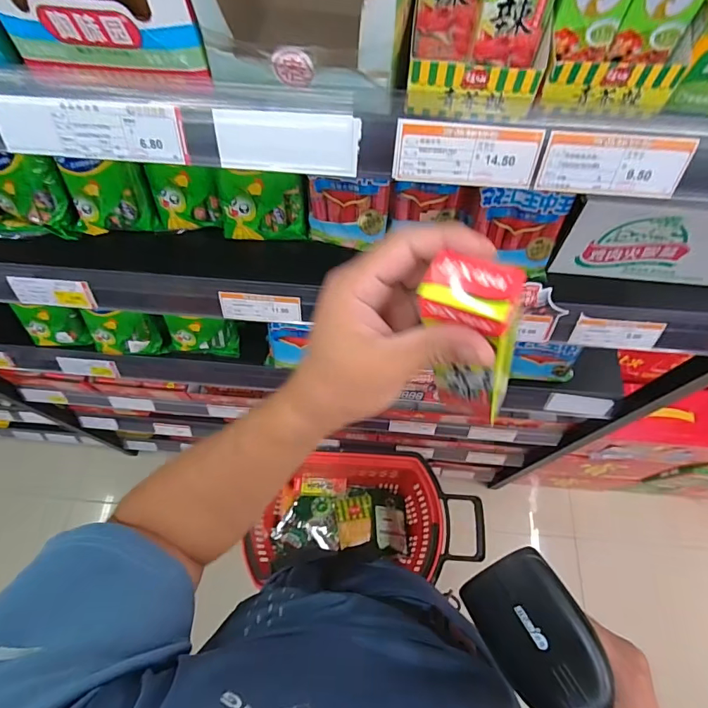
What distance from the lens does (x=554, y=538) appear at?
1.318 metres

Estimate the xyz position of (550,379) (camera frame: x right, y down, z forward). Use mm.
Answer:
(313, 41, 692)

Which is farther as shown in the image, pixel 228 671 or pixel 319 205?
pixel 319 205

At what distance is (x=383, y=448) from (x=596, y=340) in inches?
26.60

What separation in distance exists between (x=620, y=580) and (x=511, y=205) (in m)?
1.392

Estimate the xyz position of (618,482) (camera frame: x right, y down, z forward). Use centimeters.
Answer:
(73.4, 35.7, 120.5)

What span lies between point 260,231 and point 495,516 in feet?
4.124

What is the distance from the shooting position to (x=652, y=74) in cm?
27.1

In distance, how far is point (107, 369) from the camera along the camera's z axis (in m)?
0.743

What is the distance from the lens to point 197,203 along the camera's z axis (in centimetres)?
51.1

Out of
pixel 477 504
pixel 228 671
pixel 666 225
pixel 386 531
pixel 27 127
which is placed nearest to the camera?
pixel 228 671

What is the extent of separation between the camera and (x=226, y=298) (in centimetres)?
50.8

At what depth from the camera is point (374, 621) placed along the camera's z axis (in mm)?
370

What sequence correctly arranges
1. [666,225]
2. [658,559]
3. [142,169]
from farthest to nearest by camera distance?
[658,559] > [142,169] > [666,225]

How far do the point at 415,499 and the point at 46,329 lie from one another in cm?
90.3

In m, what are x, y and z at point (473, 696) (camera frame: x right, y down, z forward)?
(0.090, 0.256, 0.324)

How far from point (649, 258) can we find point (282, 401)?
44.5 centimetres

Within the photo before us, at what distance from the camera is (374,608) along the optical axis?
1.254ft

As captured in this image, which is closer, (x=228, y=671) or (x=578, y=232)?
(x=228, y=671)

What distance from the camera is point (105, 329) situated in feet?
2.269

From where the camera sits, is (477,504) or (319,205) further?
(477,504)

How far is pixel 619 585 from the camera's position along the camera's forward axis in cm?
132.9

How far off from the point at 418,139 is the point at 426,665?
1.255 ft
